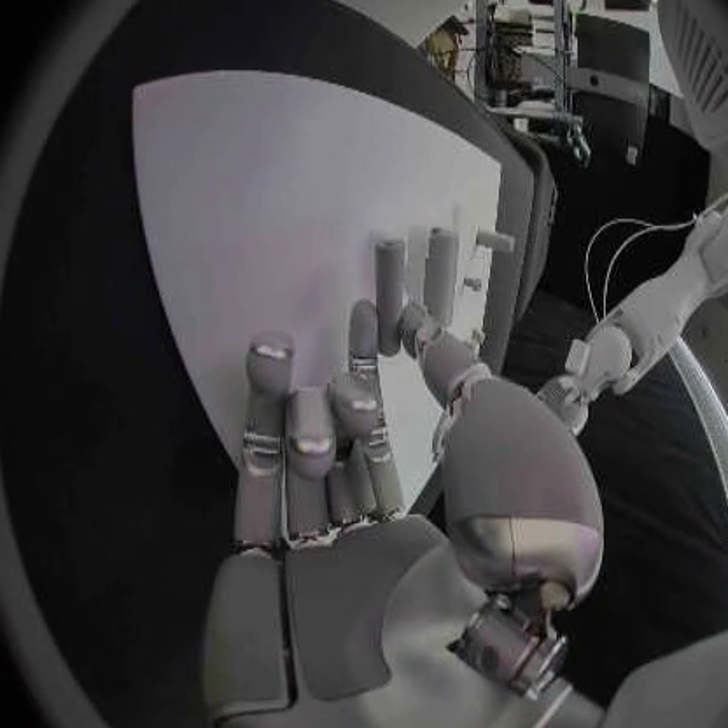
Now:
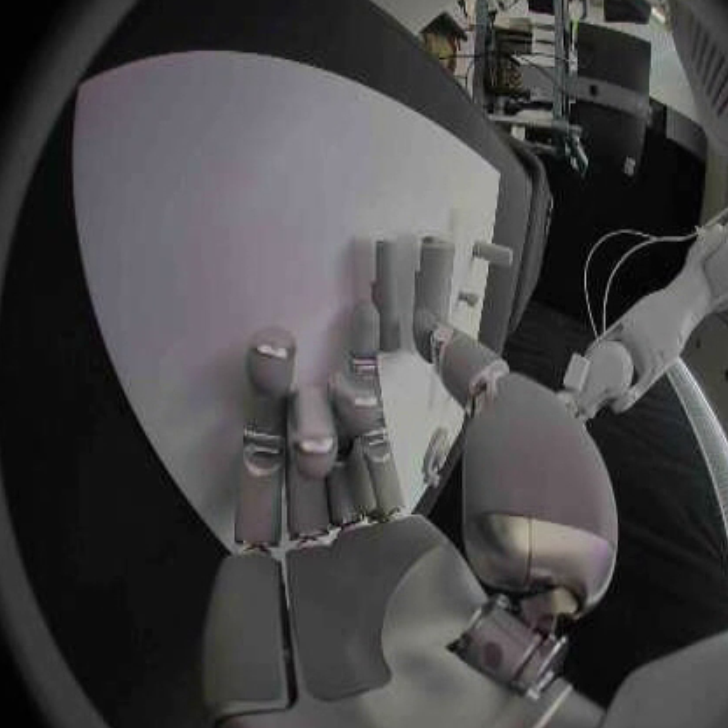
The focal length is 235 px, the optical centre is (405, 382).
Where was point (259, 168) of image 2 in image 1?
[293, 173]
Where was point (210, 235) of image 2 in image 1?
[254, 228]
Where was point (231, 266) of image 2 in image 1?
[271, 254]
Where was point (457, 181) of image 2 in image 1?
[459, 176]
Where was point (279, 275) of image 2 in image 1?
[309, 263]
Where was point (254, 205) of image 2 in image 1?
[289, 204]
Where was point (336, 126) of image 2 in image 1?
[354, 135]
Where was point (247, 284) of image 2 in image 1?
[284, 269]
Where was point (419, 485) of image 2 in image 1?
[428, 465]
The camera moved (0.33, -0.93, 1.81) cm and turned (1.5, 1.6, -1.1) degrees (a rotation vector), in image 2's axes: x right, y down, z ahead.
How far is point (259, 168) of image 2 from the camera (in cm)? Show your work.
Same point in image 1: (293, 173)
Lens distortion: too large to triangulate
Depth by eye ≈ 6.1 cm
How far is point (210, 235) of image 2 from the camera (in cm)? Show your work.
Same point in image 1: (254, 228)
Lens distortion: too large to triangulate
Depth by eye ≈ 5.6 cm
